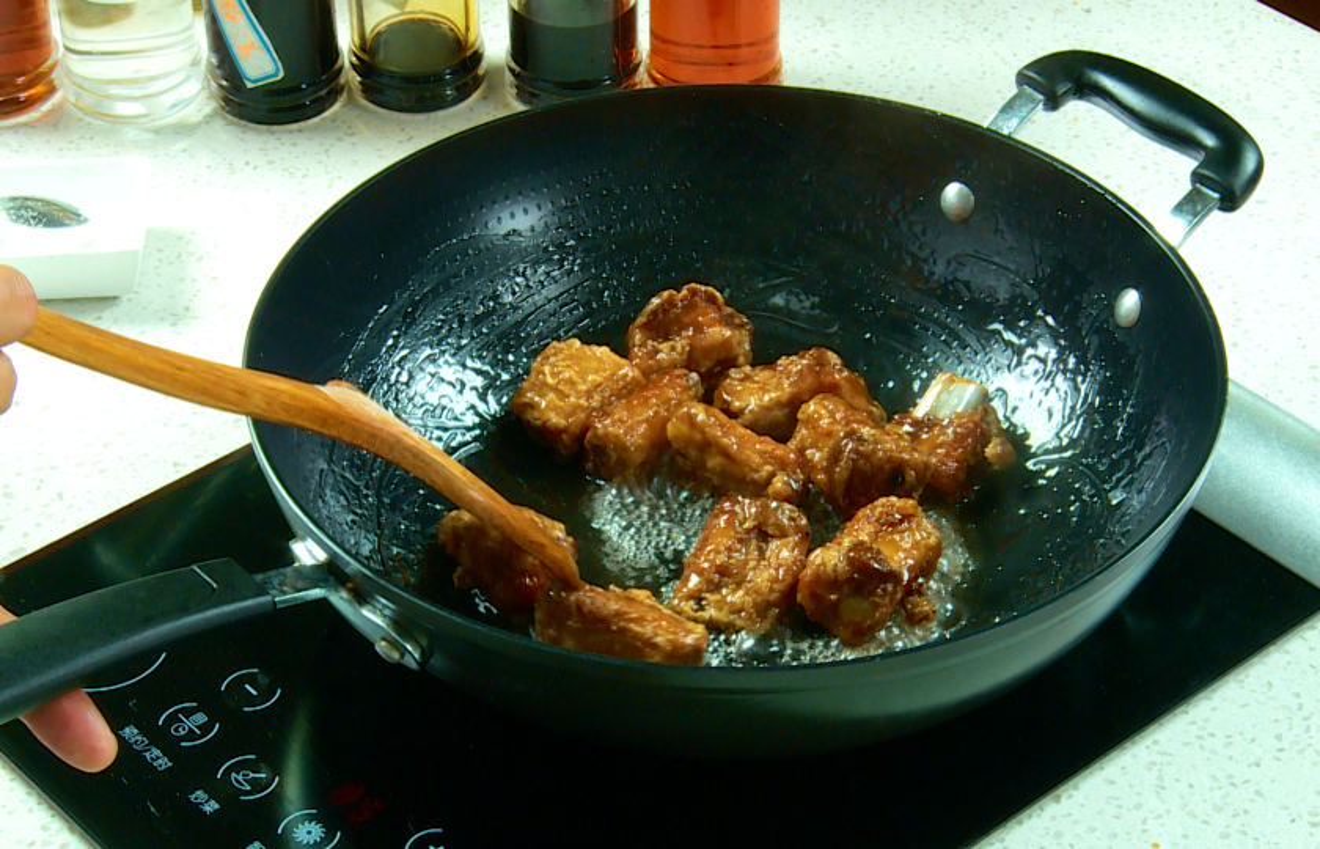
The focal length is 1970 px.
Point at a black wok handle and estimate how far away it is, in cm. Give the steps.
Position in the image: (1155, 117)
Endpoints: (1042, 57), (1262, 170)
Apparent size = sqrt((1262 - 1042)**2 + (170 - 57)**2) = 247 px
Actual size ~ 9.0 cm
Distance from the camera = focal length * actual size / apparent size = 1970 * 9.0 / 247 = 71.8 cm
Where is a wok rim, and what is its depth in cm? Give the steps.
Position in the image: (824, 667)
Endpoints: (250, 423), (1224, 415)
Apparent size = sqrt((1224 - 250)**2 + (423 - 415)**2) = 974 px
Actual size ~ 28.1 cm
Distance from the camera = focal length * actual size / apparent size = 1970 * 28.1 / 974 = 56.8 cm
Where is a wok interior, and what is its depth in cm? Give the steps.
Position in the image: (789, 269)
Endpoints: (271, 285), (1221, 348)
Apparent size = sqrt((1221 - 271)**2 + (348 - 285)**2) = 952 px
Actual size ~ 36.3 cm
Distance from the camera = focal length * actual size / apparent size = 1970 * 36.3 / 952 = 75.1 cm
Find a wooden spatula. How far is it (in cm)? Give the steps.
Position in the image: (299, 411)
Endpoints: (40, 312), (577, 571)
Apparent size = sqrt((577 - 40)**2 + (571 - 312)**2) = 596 px
Actual size ~ 17.0 cm
Distance from the camera = focal length * actual size / apparent size = 1970 * 17.0 / 596 = 56.2 cm
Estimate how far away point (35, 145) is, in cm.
84.1
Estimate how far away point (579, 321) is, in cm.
77.0
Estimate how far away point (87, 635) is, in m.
0.531
